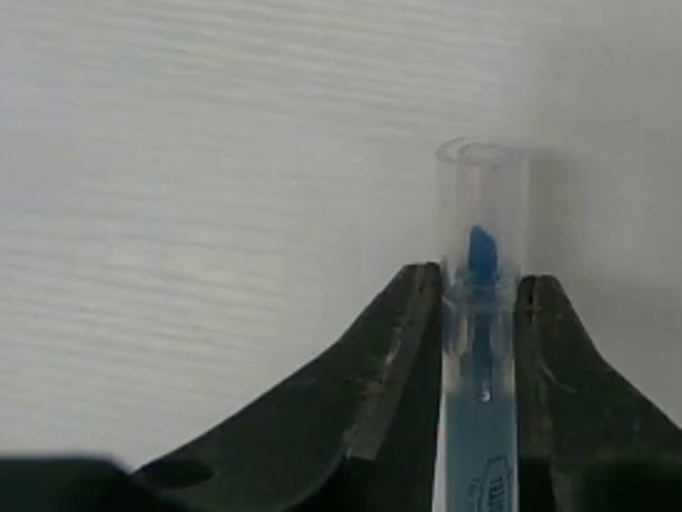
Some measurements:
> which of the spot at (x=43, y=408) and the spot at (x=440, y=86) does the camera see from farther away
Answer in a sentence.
Of the spot at (x=43, y=408) and the spot at (x=440, y=86), the more remote from the camera is the spot at (x=43, y=408).
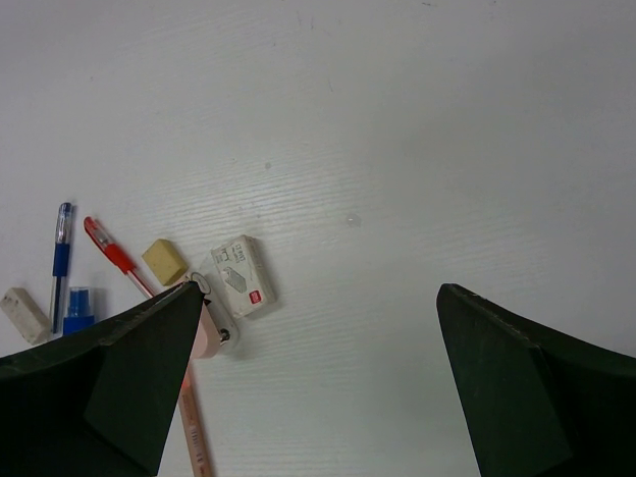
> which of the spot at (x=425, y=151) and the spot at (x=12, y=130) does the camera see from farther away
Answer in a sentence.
Of the spot at (x=425, y=151) and the spot at (x=12, y=130), the more remote from the camera is the spot at (x=12, y=130).
